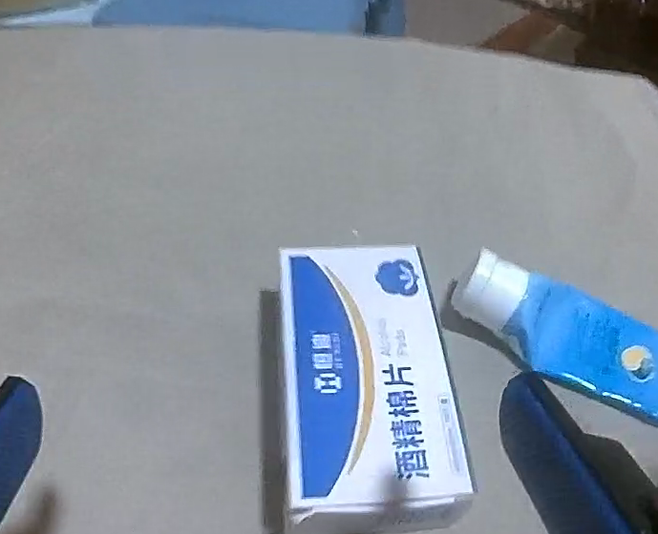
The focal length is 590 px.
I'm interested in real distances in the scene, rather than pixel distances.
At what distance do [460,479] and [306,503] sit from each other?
0.151 feet

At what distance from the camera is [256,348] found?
229 mm

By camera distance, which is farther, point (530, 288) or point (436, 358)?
point (530, 288)

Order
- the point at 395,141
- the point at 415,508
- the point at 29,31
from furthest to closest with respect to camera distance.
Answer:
the point at 29,31 → the point at 395,141 → the point at 415,508

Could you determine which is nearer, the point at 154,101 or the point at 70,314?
the point at 70,314

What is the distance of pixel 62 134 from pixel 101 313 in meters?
0.143

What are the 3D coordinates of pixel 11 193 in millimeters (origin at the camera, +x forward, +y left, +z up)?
(280, 170, 37)

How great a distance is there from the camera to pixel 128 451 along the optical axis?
0.193 m

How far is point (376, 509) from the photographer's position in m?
0.159

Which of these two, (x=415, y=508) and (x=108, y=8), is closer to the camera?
(x=415, y=508)

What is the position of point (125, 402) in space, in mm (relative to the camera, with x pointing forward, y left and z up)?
(207, 75, -52)

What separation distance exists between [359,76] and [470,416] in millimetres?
248

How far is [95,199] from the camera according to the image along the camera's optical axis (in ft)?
0.923

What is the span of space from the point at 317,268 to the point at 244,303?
0.044 m

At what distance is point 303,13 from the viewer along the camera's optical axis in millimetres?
463

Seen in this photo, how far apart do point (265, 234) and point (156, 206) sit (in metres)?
0.058

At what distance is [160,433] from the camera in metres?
0.200

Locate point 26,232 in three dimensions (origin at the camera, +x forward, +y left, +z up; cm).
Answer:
(26.1, 14.8, 1.5)

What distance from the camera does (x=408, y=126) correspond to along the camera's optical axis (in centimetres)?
34.2

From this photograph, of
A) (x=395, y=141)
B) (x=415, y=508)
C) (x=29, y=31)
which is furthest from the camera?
(x=29, y=31)

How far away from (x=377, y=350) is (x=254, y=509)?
0.223 ft

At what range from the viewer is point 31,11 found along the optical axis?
434mm

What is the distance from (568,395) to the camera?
222 mm
